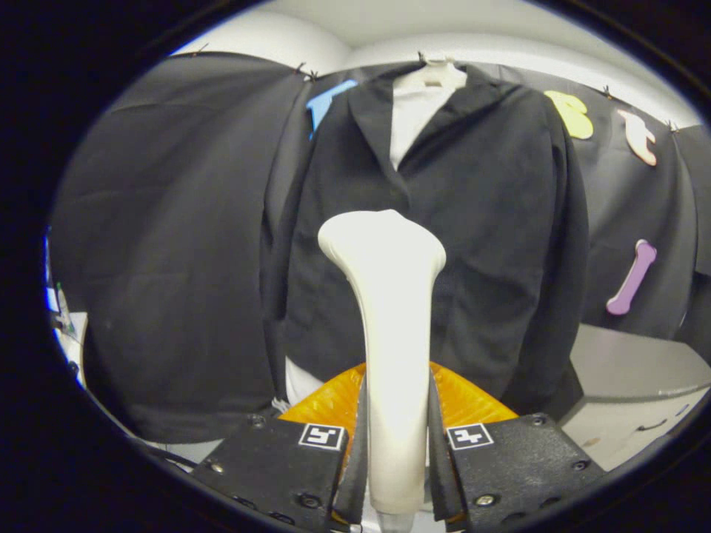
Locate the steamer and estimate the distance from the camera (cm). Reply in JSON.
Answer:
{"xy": [387, 318], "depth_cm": 12.6}

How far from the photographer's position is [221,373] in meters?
0.869

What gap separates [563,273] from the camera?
0.709ft

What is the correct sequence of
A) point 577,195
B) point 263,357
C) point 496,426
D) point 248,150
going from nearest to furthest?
point 496,426
point 577,195
point 248,150
point 263,357

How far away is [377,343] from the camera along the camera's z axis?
12.2cm

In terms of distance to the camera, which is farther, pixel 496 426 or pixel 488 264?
pixel 488 264

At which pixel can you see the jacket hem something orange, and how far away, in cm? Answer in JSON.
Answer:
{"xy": [469, 404], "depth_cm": 7.9}

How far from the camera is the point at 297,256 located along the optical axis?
13.95 inches

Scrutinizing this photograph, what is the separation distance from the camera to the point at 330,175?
1.067 ft

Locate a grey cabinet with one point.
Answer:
(632, 385)

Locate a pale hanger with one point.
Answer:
(440, 73)

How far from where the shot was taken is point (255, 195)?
888 millimetres

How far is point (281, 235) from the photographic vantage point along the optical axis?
0.394 m

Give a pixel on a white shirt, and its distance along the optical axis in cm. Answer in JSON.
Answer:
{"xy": [415, 118], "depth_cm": 27.0}

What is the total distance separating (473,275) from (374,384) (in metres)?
0.172

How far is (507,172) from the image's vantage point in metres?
0.212

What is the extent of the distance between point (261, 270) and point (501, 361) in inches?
38.11

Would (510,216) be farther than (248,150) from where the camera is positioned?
No

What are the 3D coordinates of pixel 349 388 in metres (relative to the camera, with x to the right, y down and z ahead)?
(-0.006, 0.070, 0.106)

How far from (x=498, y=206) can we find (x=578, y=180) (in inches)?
6.48

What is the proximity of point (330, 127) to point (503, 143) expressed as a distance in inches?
10.56

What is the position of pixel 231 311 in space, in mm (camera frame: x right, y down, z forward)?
(-536, 208, 896)
